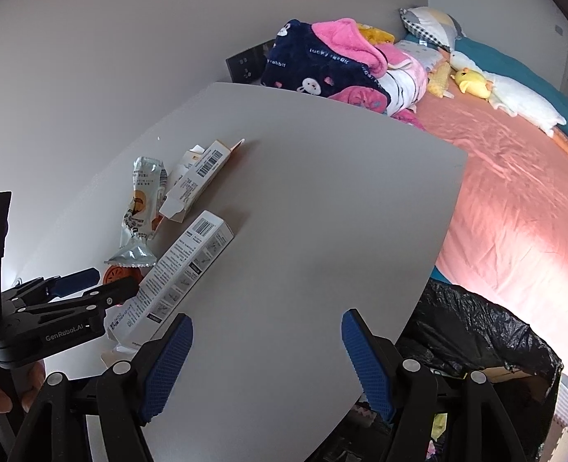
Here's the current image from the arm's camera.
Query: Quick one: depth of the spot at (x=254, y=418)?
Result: The camera is 14.4cm from the spot at (x=254, y=418).
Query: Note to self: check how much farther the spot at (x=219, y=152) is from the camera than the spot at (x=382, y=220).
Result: by 3.6cm
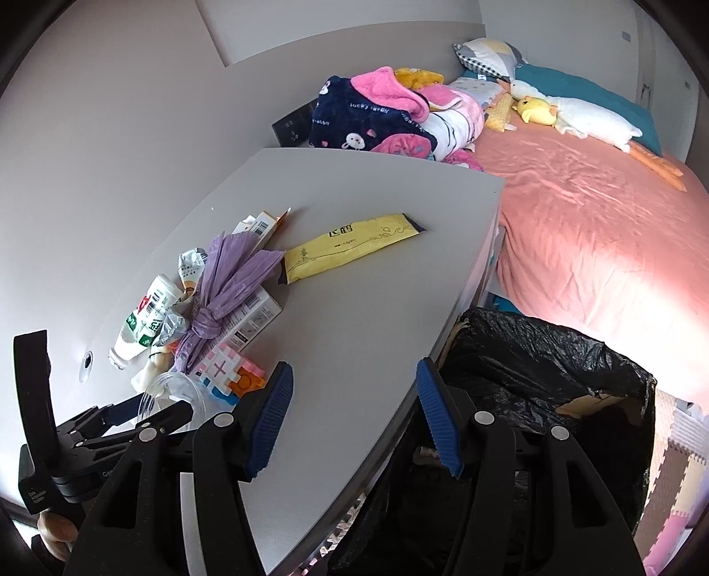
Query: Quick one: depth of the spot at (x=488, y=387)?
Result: The camera is 37.7cm from the spot at (x=488, y=387).
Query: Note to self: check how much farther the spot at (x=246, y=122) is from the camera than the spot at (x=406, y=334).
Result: by 23.3cm
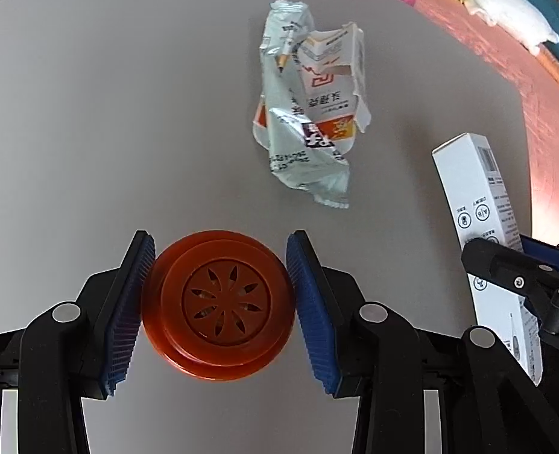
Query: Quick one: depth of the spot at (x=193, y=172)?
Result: The camera is 19.9cm from the spot at (x=193, y=172).
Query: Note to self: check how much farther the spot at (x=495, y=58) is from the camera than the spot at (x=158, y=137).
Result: by 86.6cm
